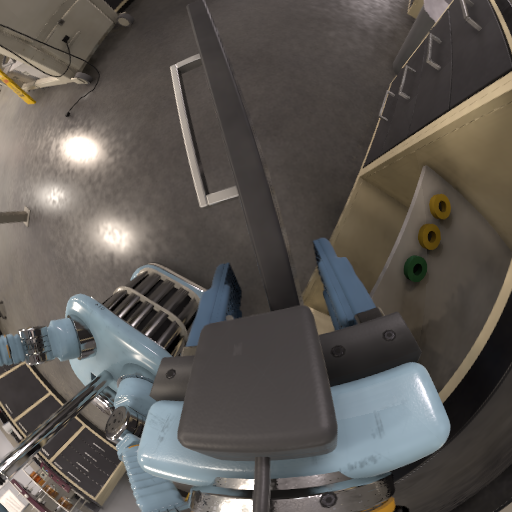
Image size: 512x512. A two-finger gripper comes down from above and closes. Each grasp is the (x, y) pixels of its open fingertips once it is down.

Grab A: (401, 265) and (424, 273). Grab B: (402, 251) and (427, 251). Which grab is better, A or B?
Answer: A

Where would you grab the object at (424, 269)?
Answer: [[408, 284], [419, 251]]

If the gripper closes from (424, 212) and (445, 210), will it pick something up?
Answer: No

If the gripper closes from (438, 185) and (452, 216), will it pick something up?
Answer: No

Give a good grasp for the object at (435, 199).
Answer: [[436, 189], [440, 223]]

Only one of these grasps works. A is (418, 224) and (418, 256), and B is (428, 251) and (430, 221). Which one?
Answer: B

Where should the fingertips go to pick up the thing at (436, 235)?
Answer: [[426, 253], [429, 219]]

